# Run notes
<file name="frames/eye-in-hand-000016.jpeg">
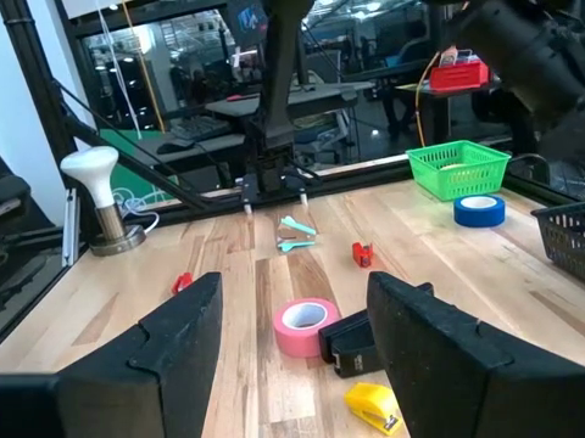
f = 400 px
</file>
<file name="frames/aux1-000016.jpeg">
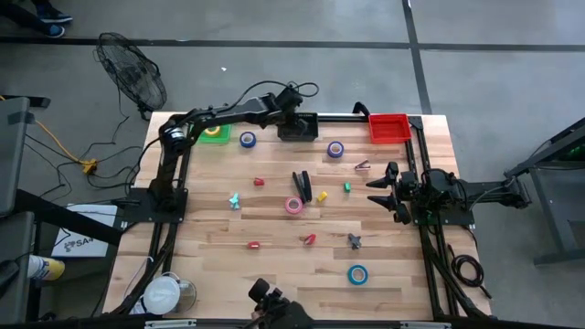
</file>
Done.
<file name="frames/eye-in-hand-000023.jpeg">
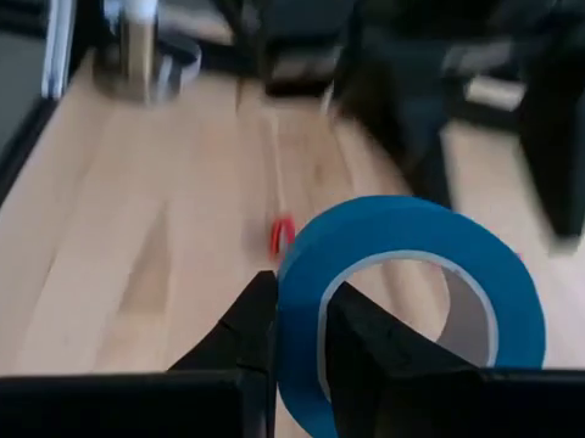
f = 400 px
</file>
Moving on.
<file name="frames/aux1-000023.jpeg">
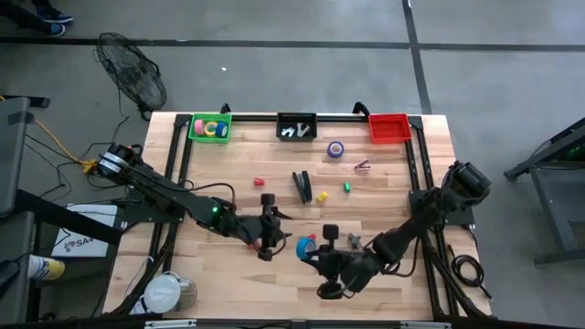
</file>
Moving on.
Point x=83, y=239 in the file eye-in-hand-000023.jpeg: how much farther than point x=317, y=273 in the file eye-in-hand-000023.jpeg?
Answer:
~7.9 in.
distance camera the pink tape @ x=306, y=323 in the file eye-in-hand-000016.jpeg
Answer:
~14.4 in.
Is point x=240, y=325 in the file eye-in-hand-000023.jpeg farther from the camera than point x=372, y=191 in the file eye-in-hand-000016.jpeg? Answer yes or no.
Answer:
No.
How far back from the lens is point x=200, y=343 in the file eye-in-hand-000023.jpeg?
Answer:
~2.6 in.
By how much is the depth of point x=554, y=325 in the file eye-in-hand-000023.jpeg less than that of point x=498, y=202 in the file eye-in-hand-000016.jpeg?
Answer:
6.6 in.
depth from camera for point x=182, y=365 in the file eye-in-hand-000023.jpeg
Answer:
~2.4 in.
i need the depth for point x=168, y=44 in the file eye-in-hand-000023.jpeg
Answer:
~19.4 in.
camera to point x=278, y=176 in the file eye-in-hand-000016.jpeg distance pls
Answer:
~29.7 in.
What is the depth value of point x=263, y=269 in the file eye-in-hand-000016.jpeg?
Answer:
~20.7 in.
